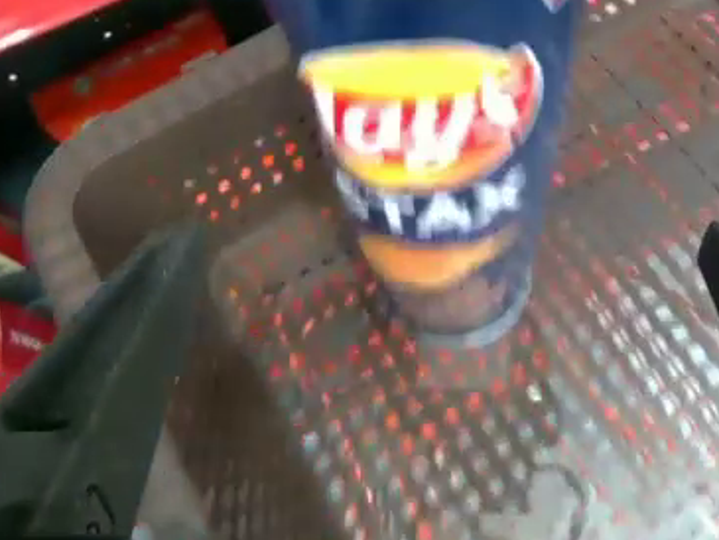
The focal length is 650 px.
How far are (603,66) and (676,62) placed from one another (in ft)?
0.125

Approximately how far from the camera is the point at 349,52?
0.321 feet

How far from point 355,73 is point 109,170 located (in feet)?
0.517

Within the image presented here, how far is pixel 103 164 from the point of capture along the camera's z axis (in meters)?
0.232

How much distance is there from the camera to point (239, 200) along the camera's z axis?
0.270 metres

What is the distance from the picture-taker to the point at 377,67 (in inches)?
3.90

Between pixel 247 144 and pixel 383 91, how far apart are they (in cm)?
15.8

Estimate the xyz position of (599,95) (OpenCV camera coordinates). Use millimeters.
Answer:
(115, -83, 299)

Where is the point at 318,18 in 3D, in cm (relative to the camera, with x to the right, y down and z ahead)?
(-0.6, -3.7, 9.4)

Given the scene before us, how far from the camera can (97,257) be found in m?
0.228

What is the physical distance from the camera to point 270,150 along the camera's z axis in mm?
259

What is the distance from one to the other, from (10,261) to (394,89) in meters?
0.529

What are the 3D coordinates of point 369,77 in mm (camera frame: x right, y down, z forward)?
(2, -30, 102)

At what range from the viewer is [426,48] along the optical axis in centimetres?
9.4

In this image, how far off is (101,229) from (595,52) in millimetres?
228

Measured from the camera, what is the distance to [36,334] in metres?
0.515

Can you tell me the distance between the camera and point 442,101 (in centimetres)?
10.4
